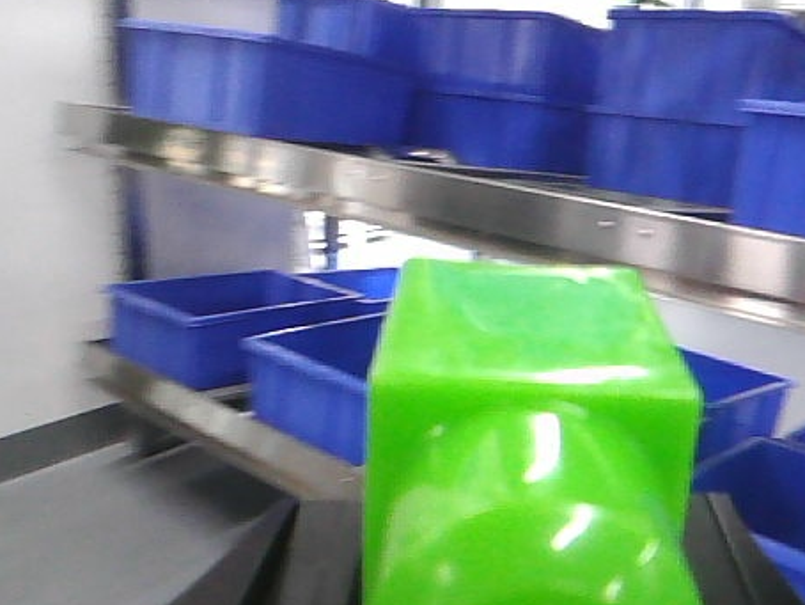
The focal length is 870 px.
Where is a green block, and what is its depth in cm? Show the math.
Position in the image: (525, 433)
Edge pixels: (364, 514), (687, 514)
Apparent span = 687 - 364 = 323 px
Real span: about 3.4 cm
Depth = focal length * real span / apparent span = 870 * 3.4 / 323 = 9.2 cm
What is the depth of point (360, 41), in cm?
194.1
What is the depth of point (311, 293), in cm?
216.7
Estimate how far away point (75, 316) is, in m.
2.104
